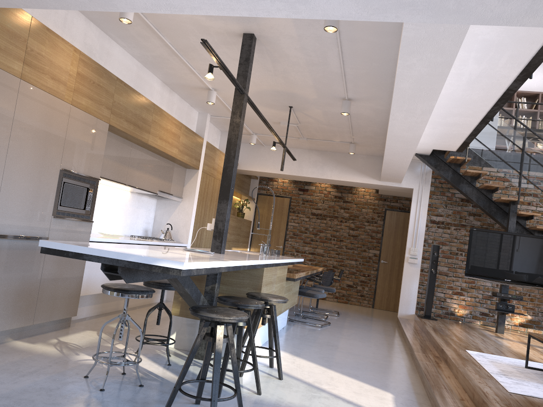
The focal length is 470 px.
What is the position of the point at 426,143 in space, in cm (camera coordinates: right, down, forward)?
(232, -101, 706)

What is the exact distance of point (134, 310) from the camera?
5.78 meters

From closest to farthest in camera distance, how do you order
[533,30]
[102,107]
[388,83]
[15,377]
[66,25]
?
[15,377], [533,30], [66,25], [102,107], [388,83]

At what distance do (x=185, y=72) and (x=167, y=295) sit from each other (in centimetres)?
329

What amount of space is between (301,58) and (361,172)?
422 cm

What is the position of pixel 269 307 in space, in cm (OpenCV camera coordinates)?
(-2, 79, 384)

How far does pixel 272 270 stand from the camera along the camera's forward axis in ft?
14.7

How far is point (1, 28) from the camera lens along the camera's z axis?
3221 mm

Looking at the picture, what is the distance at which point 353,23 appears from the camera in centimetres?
372

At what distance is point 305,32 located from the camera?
3.98m

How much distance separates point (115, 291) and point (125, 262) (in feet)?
2.38

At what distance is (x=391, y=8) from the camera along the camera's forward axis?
225 cm

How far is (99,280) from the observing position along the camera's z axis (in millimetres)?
4883

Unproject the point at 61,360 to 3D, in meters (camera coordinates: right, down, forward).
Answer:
(-1.54, 1.09, 3.43)

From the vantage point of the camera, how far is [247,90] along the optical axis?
4.17 m

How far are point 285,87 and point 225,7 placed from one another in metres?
3.03

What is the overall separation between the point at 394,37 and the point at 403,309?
542 centimetres

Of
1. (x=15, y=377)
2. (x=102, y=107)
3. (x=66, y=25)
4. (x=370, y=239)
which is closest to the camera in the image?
(x=15, y=377)

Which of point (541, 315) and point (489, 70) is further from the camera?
point (541, 315)

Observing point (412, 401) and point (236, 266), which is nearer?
point (236, 266)

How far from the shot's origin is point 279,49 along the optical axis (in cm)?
440

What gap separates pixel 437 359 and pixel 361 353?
0.79m

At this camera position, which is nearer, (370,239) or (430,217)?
(430,217)
